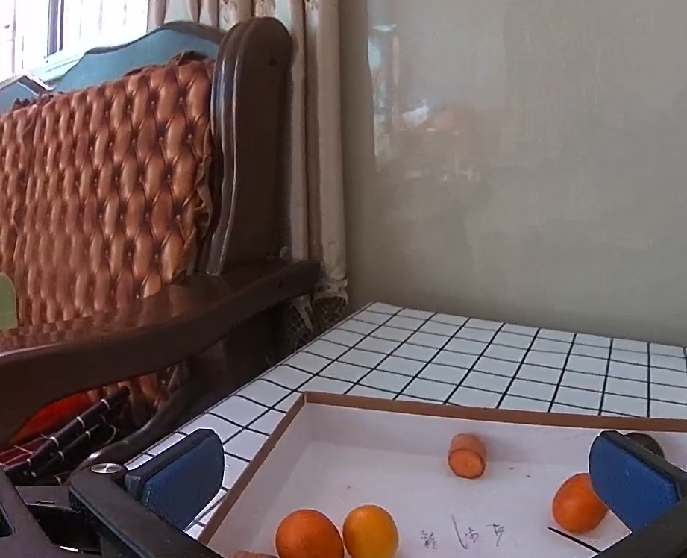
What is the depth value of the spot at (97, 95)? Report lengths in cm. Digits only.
79.5
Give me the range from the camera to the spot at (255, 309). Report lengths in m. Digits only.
0.656
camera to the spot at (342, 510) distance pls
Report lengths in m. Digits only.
0.357
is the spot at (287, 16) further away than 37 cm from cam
yes
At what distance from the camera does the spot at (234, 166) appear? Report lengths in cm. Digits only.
68.1
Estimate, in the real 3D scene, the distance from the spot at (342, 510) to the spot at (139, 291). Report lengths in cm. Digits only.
46.5
